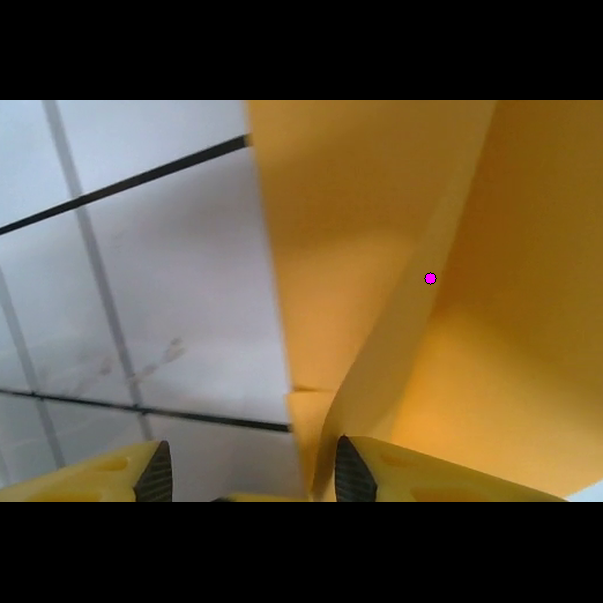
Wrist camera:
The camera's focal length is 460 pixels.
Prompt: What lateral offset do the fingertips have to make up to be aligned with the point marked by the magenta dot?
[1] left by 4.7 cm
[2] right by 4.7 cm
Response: 2

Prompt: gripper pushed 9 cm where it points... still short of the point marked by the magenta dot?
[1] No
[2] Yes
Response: 1

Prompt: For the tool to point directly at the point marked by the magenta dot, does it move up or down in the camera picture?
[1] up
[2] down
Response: 1

